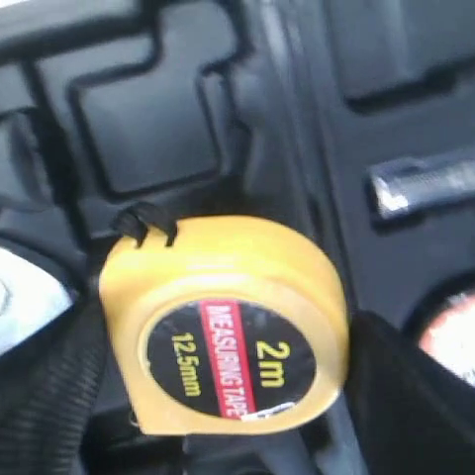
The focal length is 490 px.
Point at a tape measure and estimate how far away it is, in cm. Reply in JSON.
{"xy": [228, 319], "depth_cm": 10.4}
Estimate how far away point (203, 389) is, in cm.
11.7
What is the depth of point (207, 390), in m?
0.117
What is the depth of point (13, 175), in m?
0.145
